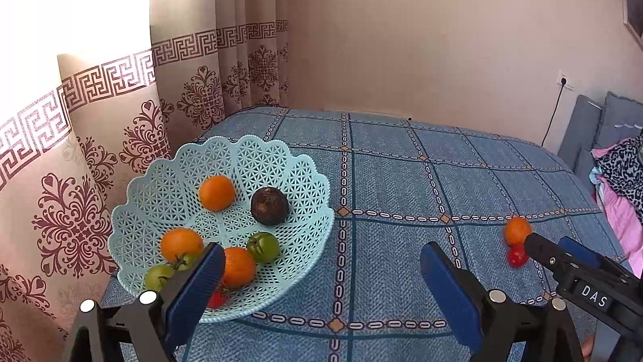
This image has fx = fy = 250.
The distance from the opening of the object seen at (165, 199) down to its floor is 5.1 centimeters.
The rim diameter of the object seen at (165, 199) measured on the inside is 20.5 centimeters.
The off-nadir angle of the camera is 51°.
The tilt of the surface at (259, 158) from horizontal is 57°.
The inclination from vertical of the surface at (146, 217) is 41°.
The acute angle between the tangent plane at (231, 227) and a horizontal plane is 1°.
